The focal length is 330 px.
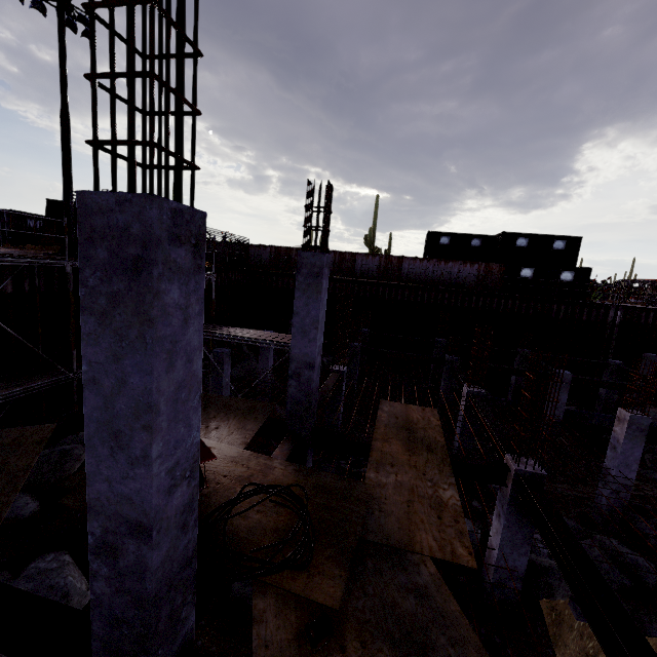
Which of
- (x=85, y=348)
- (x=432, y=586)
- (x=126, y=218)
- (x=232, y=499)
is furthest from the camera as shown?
(x=232, y=499)

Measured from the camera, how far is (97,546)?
2676 millimetres

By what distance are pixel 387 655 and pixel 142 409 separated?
3469 millimetres

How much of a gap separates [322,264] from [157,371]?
505 centimetres

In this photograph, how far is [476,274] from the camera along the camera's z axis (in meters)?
26.8

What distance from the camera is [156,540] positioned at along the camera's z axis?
2590 millimetres

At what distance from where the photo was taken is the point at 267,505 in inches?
203

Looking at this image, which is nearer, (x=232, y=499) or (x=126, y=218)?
(x=126, y=218)

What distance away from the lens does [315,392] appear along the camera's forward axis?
25.5 feet

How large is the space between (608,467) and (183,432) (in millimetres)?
14384

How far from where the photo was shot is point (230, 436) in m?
7.20

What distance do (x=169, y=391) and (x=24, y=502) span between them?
32.4ft

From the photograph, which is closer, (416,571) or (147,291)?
(147,291)

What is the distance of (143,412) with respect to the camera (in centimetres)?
238

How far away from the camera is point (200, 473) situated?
17.0 feet

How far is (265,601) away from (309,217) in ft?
21.6

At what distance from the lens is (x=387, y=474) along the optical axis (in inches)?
249

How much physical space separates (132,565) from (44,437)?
562 cm

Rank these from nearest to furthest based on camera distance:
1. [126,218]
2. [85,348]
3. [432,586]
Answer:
1. [126,218]
2. [85,348]
3. [432,586]

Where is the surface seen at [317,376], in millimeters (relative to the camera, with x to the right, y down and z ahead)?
(-255, 1130, 7777)

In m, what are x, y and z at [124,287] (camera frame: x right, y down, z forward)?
(-1.40, -0.28, 2.26)

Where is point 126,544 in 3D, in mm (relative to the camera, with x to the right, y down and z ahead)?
(-1599, 1713, 2604)

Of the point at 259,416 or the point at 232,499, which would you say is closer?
the point at 232,499
